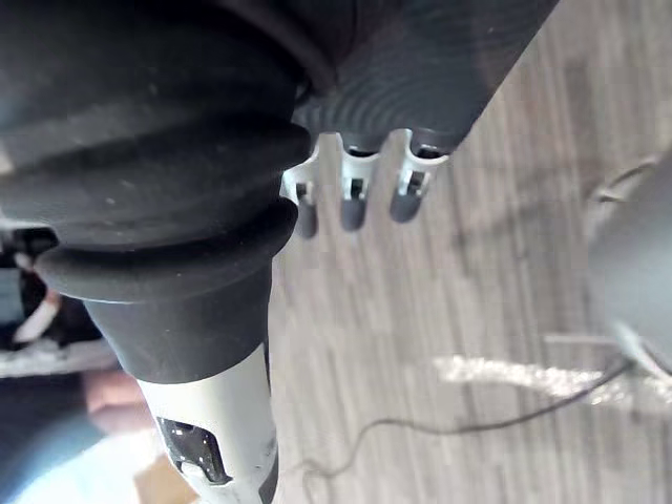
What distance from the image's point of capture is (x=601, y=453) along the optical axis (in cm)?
58.0

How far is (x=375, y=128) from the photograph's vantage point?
0.097 m

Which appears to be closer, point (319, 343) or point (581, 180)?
point (581, 180)

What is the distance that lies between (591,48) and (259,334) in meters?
0.672

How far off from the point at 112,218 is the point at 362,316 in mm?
940

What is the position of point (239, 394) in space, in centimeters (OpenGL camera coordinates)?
(-2.4, -3.5, -8.7)

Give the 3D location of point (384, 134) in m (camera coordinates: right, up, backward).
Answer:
(0.019, 0.044, -0.107)

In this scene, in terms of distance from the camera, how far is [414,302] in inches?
32.13

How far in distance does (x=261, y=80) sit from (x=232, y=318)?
49 millimetres

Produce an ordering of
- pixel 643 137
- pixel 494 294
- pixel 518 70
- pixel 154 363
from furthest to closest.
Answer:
pixel 494 294, pixel 518 70, pixel 643 137, pixel 154 363

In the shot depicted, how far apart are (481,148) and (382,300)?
45.0 centimetres

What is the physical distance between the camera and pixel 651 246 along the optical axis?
17.7 cm

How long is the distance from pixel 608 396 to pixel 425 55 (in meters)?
0.735

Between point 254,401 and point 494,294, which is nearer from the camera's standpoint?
point 254,401

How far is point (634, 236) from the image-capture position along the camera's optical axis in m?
0.190

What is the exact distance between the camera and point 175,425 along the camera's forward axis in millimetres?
85

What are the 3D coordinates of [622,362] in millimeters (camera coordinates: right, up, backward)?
(498, -165, -533)

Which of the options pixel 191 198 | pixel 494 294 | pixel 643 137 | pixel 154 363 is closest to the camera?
pixel 191 198

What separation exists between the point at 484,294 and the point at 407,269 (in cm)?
19.0

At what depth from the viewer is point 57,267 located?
57mm

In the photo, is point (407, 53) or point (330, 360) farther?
point (330, 360)

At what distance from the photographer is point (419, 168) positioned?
140mm

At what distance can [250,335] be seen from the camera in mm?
82
